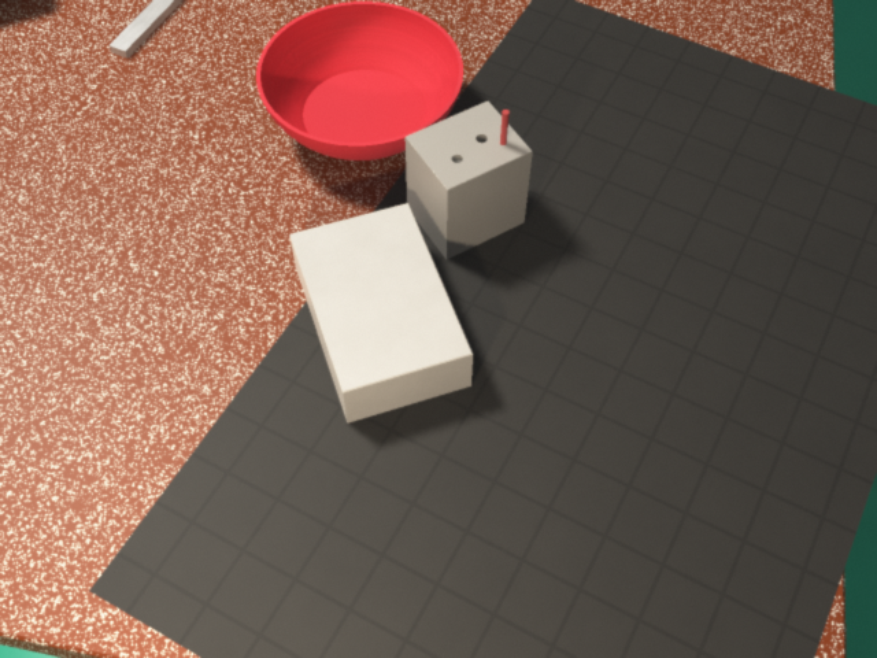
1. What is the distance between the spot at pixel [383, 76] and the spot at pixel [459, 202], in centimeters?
20
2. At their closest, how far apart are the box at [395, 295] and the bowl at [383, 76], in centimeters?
5
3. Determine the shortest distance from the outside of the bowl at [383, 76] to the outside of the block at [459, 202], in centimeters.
2
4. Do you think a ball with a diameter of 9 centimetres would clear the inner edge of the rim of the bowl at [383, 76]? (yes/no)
Yes.
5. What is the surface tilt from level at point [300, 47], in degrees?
60
